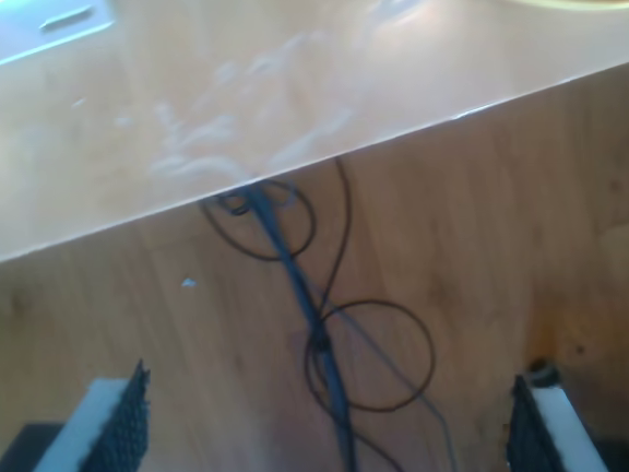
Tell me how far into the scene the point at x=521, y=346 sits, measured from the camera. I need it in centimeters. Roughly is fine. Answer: Around 60 centimeters.
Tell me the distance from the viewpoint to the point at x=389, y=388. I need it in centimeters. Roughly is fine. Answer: Estimated at 60 centimeters.
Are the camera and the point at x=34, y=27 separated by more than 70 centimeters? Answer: No.
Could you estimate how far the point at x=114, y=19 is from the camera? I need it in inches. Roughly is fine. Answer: About 16 inches from the camera.
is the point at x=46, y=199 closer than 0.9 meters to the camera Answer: Yes.
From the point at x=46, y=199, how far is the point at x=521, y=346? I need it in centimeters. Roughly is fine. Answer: approx 41 centimeters
